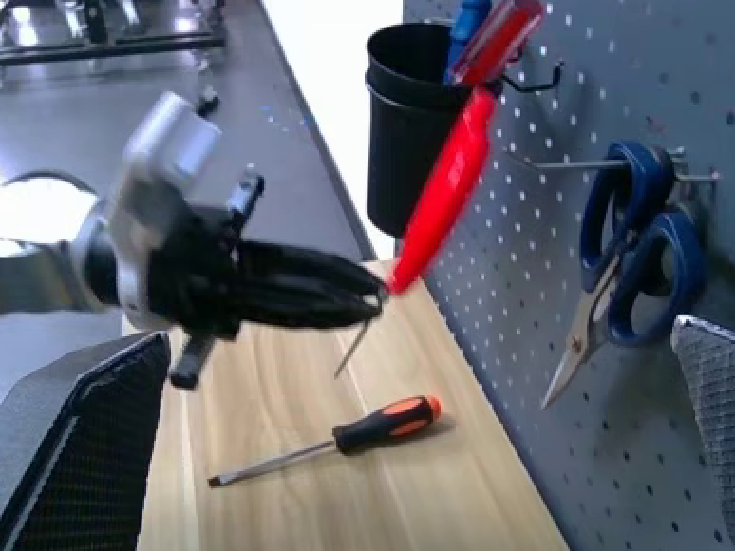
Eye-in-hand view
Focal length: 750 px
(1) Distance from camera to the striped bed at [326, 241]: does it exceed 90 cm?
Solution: I'd need a view that shows the striped bed, and this one doesn't.
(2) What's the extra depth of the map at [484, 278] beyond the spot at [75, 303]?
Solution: The camera can't see the map from here.
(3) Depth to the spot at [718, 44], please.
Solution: 29.9 cm.
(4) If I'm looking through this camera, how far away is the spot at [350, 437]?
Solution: 55.3 cm.
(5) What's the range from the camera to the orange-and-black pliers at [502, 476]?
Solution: I can't spot any orange-and-black pliers.
